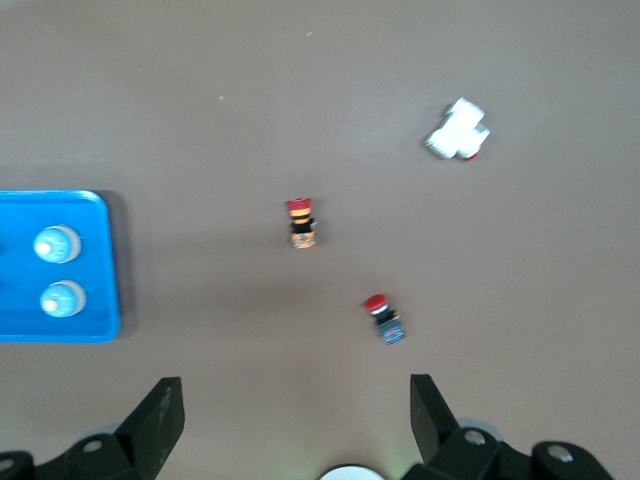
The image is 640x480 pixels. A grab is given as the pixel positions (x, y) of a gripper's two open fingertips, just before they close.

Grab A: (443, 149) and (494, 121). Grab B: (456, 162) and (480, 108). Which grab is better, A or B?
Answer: B

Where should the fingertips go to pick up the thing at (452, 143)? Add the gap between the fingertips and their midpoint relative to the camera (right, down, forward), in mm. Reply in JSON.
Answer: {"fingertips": [[436, 119], [479, 152]], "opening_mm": 84, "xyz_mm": [208, -162, 592]}

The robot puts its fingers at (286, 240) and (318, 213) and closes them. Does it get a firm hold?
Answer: Yes

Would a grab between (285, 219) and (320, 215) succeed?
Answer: Yes

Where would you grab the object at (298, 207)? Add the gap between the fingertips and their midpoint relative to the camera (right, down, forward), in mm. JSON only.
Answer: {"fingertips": [[286, 223], [320, 220]], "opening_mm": 56, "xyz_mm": [-31, -31, 629]}

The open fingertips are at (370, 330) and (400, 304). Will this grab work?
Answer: Yes

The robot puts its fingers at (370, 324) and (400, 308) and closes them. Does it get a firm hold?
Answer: Yes

